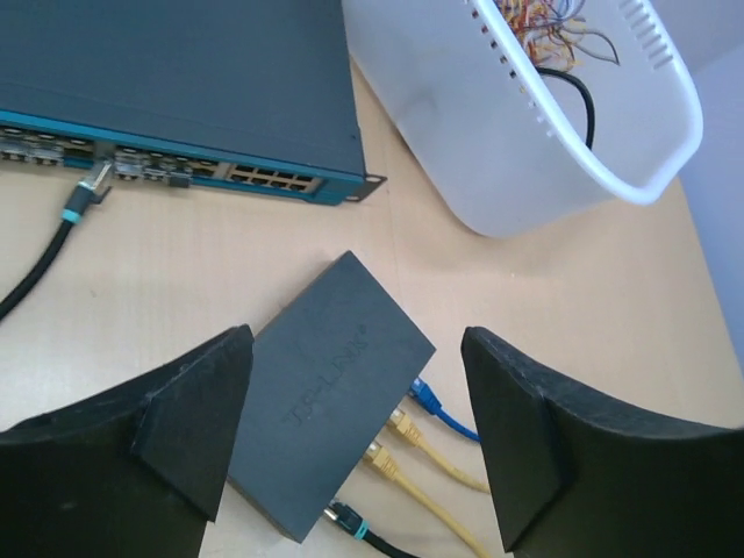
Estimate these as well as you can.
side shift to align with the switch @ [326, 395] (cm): left by 2.4
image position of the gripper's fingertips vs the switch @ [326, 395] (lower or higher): higher
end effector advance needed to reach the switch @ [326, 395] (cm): 4.2
